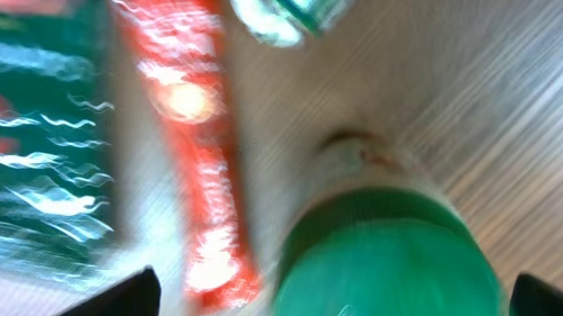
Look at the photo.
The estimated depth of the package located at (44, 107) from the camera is 16.9 cm.
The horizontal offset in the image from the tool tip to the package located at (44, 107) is 13.7 cm left.
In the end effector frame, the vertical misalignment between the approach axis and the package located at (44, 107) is 2.2 cm up.
